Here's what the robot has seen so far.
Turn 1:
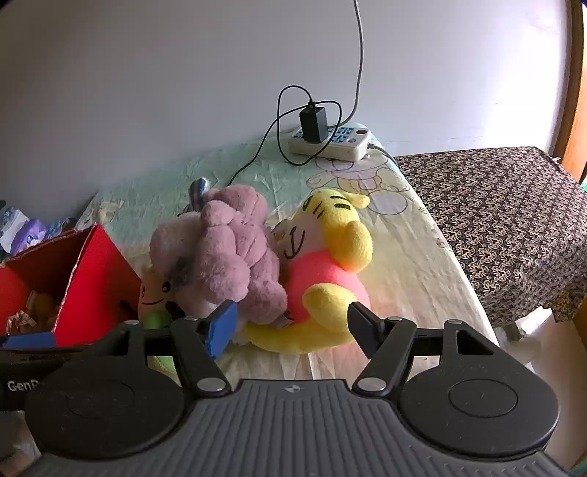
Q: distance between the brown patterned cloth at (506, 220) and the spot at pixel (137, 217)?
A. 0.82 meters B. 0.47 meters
A
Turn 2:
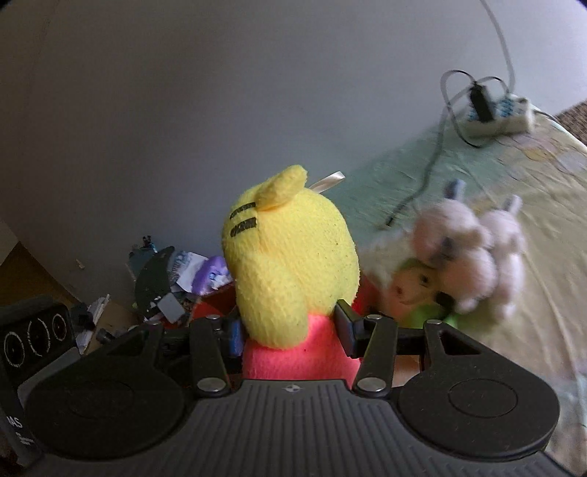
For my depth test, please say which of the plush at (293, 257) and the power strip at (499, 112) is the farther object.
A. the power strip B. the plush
A
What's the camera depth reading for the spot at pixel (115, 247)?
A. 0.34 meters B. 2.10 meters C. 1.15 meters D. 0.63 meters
C
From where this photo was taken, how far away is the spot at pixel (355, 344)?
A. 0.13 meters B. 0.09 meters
B
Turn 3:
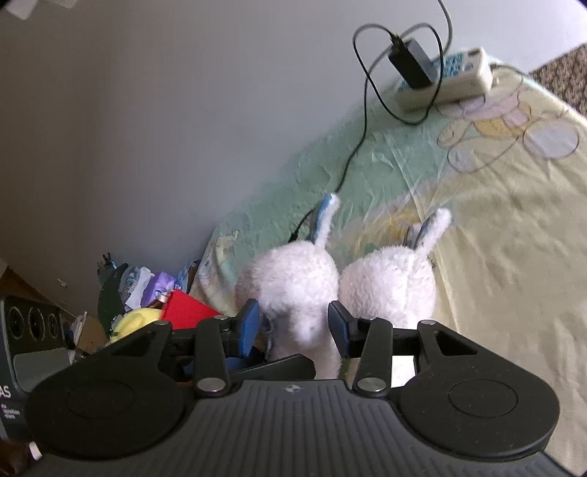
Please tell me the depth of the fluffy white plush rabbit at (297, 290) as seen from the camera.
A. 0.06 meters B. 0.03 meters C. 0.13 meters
C
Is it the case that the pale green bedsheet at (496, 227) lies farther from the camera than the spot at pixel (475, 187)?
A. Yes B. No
B
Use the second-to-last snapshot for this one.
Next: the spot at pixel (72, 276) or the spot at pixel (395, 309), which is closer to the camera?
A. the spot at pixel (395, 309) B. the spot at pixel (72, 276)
A
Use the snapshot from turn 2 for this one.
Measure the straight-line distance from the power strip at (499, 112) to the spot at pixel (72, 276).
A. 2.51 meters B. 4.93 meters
A
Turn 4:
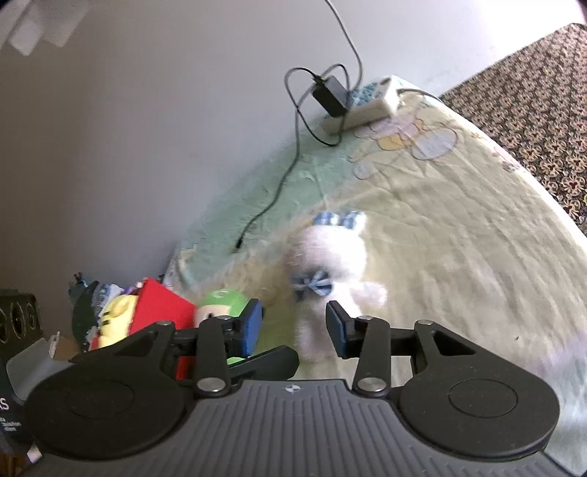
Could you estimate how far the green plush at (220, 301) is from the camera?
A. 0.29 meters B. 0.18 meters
A
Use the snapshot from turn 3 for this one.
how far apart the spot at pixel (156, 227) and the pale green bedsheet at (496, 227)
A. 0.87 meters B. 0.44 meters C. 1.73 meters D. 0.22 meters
A
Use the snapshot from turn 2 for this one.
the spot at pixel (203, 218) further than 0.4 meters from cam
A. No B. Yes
B
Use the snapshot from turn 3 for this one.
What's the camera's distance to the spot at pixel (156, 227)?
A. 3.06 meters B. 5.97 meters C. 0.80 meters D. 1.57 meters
C
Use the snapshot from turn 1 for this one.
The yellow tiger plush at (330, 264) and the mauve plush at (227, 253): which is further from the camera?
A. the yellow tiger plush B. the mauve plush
A
